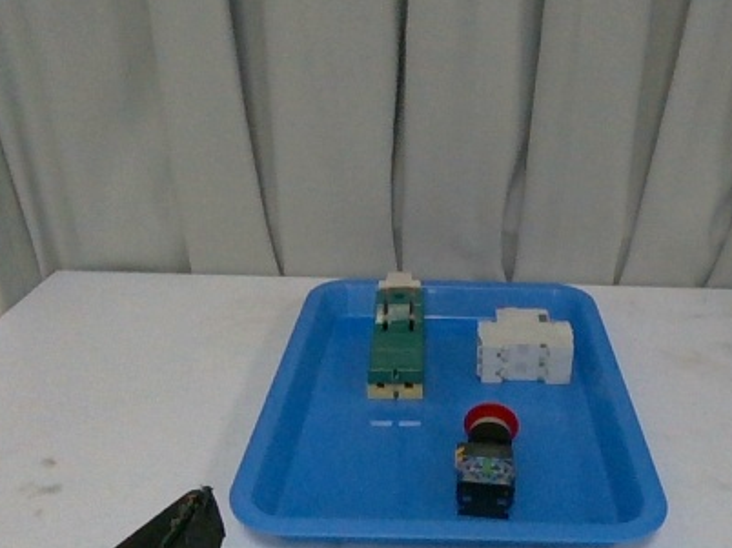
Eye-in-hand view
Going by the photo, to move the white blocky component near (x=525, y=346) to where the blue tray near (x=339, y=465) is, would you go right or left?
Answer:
Left
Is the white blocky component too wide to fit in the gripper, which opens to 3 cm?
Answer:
Yes
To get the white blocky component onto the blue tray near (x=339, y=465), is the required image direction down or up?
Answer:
Down
